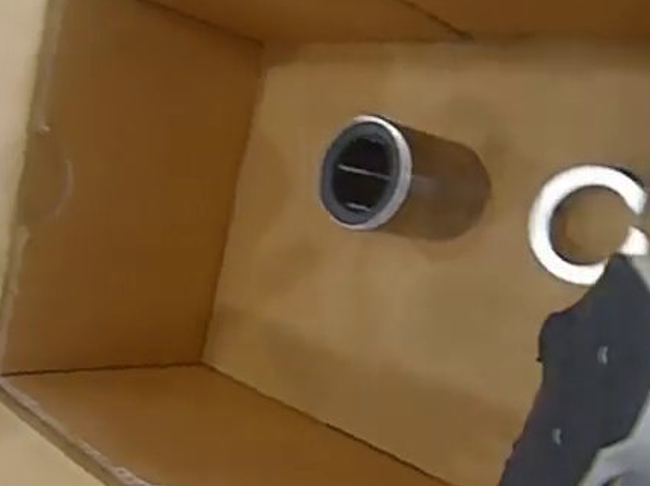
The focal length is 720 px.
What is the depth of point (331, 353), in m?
0.42
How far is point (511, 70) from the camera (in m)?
0.34
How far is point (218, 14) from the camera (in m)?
0.41
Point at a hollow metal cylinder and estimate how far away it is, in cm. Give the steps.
Position in the image: (381, 177)
Endpoints: (322, 158), (481, 213)
Apparent size = √((481 - 322)² + (213 - 158)²) = 168 px
Real size ≈ 8.4 cm
Depth = focal length × real size / apparent size = 720 × 8.4 / 168 = 36.0 cm
